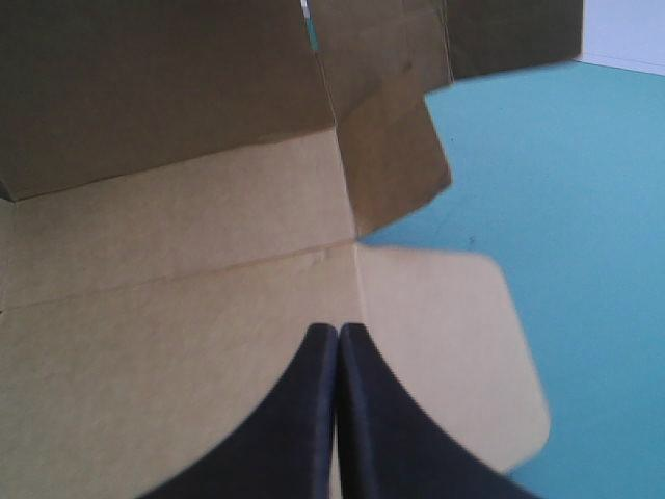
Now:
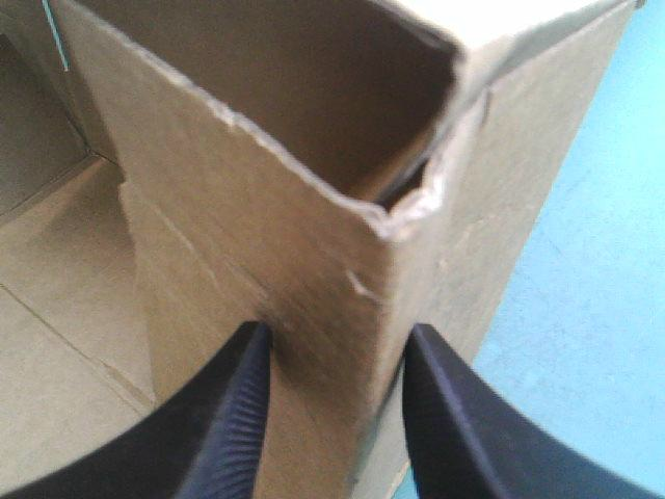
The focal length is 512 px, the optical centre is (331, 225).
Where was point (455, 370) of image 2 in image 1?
on the gripper
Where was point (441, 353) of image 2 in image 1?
on the gripper
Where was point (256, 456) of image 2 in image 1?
on the gripper
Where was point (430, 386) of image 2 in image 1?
on the gripper
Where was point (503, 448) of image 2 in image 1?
on the gripper
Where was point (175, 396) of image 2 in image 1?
on the gripper
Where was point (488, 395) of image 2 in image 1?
on the gripper
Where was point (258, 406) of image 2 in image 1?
on the gripper
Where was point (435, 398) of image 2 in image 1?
on the gripper
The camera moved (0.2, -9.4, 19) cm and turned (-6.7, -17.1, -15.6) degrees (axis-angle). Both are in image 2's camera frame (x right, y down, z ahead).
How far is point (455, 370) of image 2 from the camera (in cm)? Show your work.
In image 1: it moves with the camera, so can't triangulate
Estimated depth ≈ 9.6 cm
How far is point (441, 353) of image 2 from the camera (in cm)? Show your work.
In image 1: it moves with the camera, so can't triangulate
Estimated depth ≈ 10.2 cm
